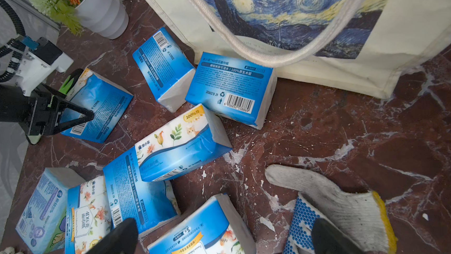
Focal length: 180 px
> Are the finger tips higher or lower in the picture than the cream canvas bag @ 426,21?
lower
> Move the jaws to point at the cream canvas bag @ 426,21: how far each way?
7.3 inches to the right; 3.7 inches up
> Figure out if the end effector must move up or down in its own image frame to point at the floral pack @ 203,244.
down
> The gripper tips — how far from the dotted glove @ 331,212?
about 9.0 inches
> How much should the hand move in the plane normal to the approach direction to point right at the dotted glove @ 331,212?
6.0 inches to the right; 5.1 inches down
